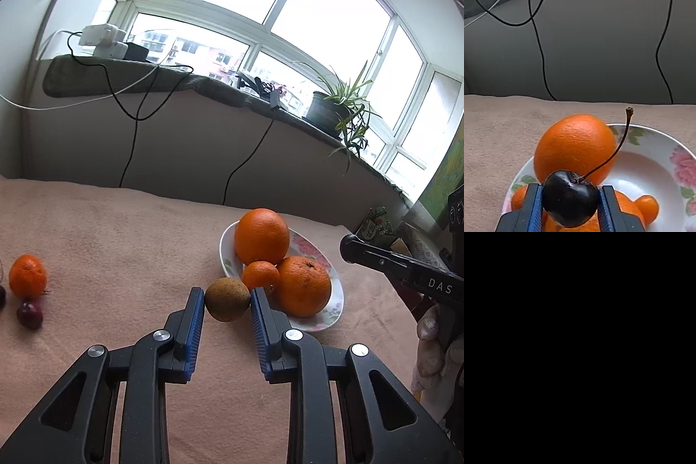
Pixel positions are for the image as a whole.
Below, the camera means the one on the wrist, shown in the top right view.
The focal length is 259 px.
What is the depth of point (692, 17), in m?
0.341
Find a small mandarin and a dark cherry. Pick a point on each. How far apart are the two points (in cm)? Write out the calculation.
Small mandarin: pixel (647, 208), depth ≈ 18.8 cm
Dark cherry: pixel (568, 204), depth ≈ 10.7 cm
Offset across the image ≈ 6.9 cm
Depth offset = 18.8 - 10.7 = 8.1 cm
Distance = sqrt(offset across the image^2 + depth offset^2) = sqrt(6.9^2 + 8.1^2) = 10.6 cm
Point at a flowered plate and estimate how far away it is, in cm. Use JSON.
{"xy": [691, 181], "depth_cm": 19.8}
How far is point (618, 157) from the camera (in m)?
0.250
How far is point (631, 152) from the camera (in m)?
0.247
